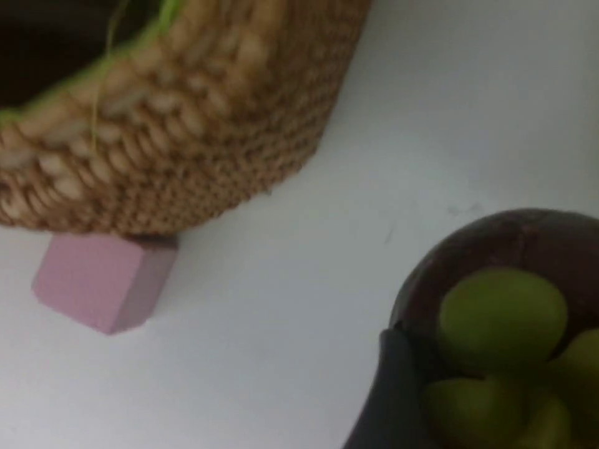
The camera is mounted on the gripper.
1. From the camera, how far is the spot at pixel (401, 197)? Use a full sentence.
Seen from the camera, the spot at pixel (401, 197) lies at a depth of 0.243 meters.
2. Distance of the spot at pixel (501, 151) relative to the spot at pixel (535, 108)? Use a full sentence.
Taking depth into account, the spot at pixel (535, 108) and the spot at pixel (501, 151) are 0.023 meters apart.
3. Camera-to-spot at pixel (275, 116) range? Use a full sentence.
From the lens, the spot at pixel (275, 116) is about 0.168 meters away.
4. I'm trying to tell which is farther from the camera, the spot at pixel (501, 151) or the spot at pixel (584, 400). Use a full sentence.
In this photo, of the spot at pixel (501, 151) and the spot at pixel (584, 400), the more distant one is the spot at pixel (501, 151).
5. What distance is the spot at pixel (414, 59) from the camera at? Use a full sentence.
The spot at pixel (414, 59) is at a depth of 0.243 meters.
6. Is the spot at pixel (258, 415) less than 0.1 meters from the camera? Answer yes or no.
no
